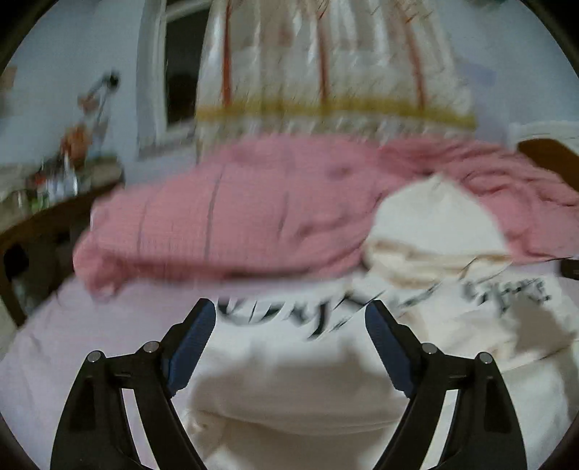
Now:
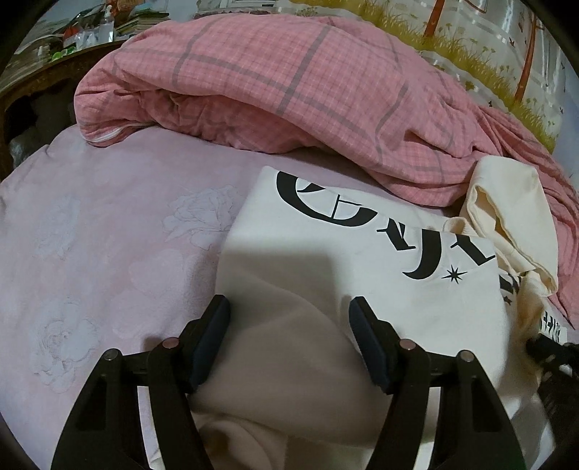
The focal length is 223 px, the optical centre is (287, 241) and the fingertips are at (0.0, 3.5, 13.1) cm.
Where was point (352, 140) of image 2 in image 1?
[257, 262]
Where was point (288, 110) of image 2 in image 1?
[210, 257]
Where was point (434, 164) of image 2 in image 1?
[335, 241]
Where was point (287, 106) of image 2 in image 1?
[208, 255]
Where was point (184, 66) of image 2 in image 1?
[142, 244]
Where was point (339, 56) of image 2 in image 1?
[230, 203]
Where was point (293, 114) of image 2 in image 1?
[213, 259]
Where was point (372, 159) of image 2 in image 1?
[277, 268]
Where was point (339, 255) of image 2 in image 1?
[258, 346]
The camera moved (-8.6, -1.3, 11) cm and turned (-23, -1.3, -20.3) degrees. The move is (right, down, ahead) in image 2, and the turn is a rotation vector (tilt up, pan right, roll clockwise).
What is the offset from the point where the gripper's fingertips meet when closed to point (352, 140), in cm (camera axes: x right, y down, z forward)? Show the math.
Match in image 1: (257, 262)
Lens distortion: too large to triangulate
Depth ~ 19.9 cm
Right of the camera ~ 6.4 cm
Down from the camera ~ -10.0 cm
Offset = (right, down, depth) - fingertips = (6.4, -10.0, 19.9) - (0.0, 3.5, 13.1) = (6.4, -13.5, 6.8) cm
Would closing now pinch that exact spot? no
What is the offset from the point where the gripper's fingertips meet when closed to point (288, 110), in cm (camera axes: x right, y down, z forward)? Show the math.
Match in image 1: (210, 257)
Lens distortion: too large to triangulate
Depth ~ 17.8 cm
Right of the camera ~ 0.1 cm
Down from the camera ~ -11.9 cm
Offset = (right, down, depth) - fingertips = (0.1, -11.9, 17.8) - (0.0, 3.5, 13.1) = (0.1, -15.4, 4.7) cm
Would closing now pinch that exact spot? no
